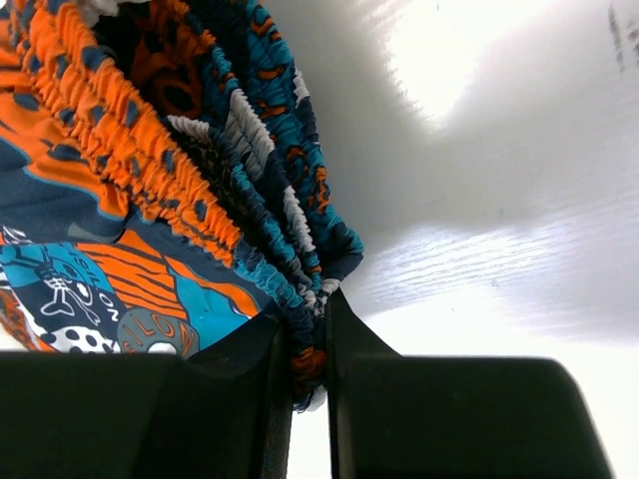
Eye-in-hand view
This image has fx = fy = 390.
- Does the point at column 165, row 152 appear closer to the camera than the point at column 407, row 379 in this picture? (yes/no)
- no
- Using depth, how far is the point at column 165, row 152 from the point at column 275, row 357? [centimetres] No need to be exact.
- approx. 6 cm
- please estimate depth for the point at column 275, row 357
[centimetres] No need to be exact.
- approx. 8 cm
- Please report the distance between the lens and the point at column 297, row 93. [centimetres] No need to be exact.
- approx. 12 cm
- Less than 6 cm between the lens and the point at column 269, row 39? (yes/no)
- no
